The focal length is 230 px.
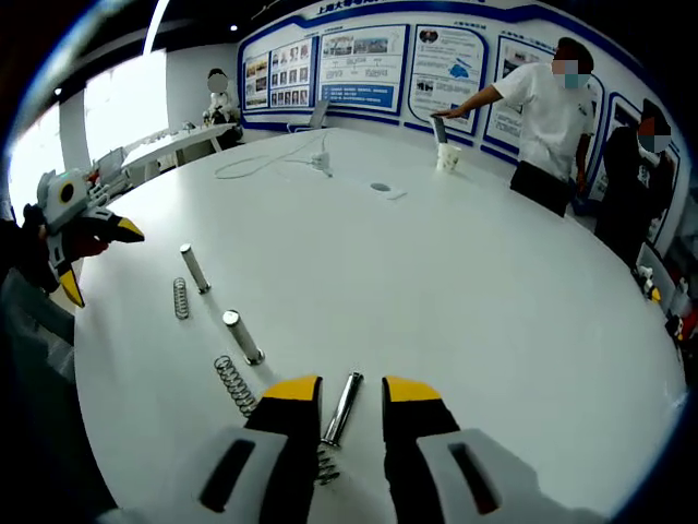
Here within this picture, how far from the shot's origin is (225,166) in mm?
534

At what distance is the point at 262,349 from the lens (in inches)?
6.81

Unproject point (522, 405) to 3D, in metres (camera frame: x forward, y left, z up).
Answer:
(0.137, -0.152, -0.122)

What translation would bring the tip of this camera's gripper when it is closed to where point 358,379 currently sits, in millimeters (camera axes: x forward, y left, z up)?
(33, 0, -20)

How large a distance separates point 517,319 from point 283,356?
25.0cm

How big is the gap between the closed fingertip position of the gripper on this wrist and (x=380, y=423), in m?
0.051

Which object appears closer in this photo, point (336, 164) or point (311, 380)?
point (311, 380)

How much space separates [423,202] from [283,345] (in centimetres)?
35.1

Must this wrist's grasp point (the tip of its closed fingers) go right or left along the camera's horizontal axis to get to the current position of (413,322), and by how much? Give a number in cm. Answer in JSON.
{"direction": "right", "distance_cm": 5.3}

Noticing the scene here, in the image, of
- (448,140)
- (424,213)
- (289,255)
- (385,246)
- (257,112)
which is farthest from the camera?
(257,112)

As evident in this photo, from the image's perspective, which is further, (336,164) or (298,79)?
(298,79)

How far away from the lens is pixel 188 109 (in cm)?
255.3

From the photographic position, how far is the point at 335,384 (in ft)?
0.518

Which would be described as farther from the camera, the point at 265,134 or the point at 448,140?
the point at 265,134

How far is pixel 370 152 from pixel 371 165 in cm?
15.2

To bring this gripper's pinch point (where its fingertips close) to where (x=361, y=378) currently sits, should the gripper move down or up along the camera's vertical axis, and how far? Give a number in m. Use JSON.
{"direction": "down", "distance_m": 0.020}

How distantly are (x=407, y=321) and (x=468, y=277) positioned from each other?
111mm

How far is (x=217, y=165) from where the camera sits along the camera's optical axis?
54.9cm

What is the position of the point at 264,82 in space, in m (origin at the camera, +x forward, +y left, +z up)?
(2.598, 1.438, 3.045)

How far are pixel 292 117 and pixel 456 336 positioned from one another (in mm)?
3484

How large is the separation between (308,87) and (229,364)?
3215 millimetres

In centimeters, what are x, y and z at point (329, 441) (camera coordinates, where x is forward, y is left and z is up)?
(11.9, 1.5, -11.1)

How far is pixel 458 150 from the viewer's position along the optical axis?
1.741 feet

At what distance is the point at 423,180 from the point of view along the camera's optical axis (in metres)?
0.500

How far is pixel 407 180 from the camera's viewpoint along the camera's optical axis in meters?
0.488

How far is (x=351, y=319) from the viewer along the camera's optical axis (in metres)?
0.204

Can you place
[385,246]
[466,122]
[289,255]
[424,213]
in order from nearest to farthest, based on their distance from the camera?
1. [289,255]
2. [385,246]
3. [424,213]
4. [466,122]
